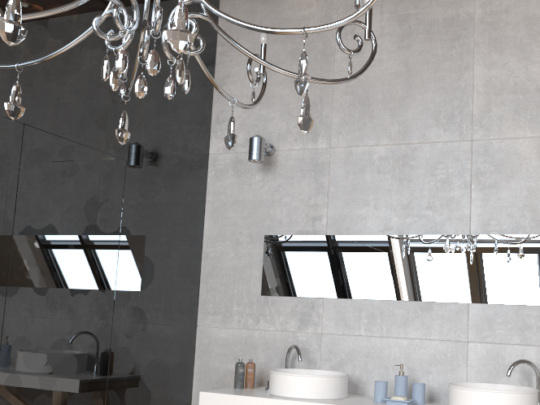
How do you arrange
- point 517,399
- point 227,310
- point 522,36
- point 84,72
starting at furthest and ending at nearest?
1. point 227,310
2. point 522,36
3. point 84,72
4. point 517,399

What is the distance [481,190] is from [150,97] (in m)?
1.97

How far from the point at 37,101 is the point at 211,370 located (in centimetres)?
200

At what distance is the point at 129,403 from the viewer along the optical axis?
4015 mm

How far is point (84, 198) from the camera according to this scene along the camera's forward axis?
3.74m

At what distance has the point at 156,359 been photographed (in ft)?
13.9

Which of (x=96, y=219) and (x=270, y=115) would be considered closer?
(x=96, y=219)

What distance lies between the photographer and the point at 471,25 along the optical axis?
4.16m

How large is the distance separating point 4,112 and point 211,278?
5.93 feet

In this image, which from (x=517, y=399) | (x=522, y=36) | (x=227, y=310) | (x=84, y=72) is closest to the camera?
(x=517, y=399)

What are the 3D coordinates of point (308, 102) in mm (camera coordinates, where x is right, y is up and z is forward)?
(126, 323, 2352)

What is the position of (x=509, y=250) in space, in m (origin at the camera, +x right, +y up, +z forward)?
(1.30, -0.26, 3.84)

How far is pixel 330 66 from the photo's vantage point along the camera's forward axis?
14.8ft

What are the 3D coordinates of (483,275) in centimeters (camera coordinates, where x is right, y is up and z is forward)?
(117, -40, 387)

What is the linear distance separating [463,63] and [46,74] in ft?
7.45

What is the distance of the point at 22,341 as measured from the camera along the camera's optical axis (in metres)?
3.34

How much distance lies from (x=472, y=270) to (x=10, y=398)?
94.8 inches

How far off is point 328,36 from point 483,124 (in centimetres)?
117

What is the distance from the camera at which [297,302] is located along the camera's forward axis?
4353 millimetres

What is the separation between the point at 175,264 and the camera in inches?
175

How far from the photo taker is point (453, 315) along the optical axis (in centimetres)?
392

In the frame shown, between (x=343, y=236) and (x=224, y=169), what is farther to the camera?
(x=224, y=169)

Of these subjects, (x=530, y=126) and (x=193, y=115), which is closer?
(x=530, y=126)
